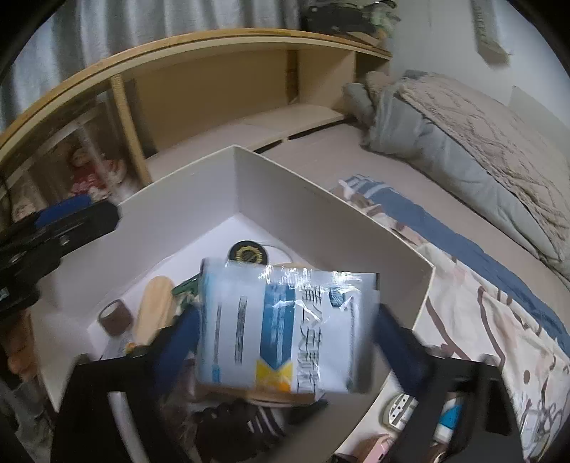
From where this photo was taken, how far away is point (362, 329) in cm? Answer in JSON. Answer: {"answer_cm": 9.9}
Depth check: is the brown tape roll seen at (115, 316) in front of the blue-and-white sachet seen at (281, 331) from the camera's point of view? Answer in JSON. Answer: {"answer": false}
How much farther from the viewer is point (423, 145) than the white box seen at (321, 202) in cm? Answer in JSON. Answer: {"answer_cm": 22.0}
